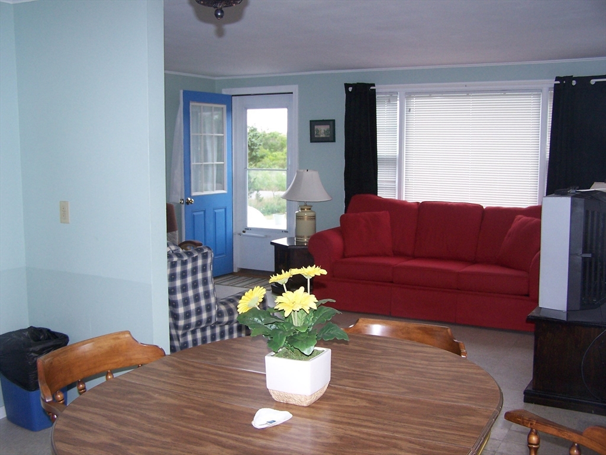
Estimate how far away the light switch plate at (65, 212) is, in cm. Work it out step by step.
Opposite edges: (64, 200), (64, 223)
Actual size ≈ 11.8 cm
Apparent size = 223 − 200 = 23 px
Focal length ≈ 660 px
Depth = focal length × actual size ÷ apparent size = 660 × 11.8 ÷ 23 = 338.6 cm
